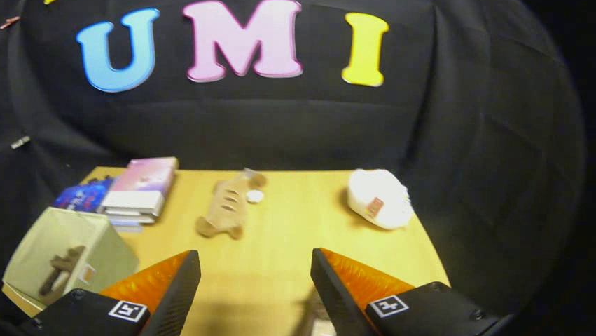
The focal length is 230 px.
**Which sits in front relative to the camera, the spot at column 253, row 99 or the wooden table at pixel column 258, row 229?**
the wooden table at pixel column 258, row 229

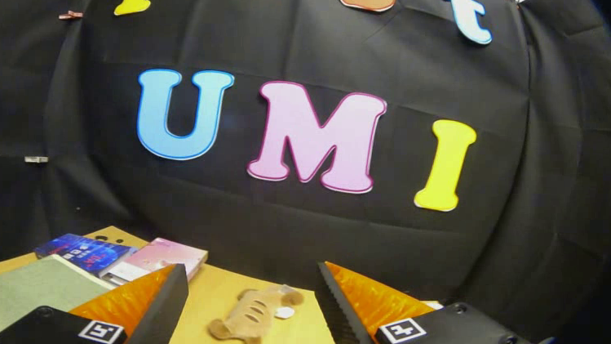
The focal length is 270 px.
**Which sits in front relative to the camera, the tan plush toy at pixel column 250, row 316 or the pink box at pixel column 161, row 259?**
the tan plush toy

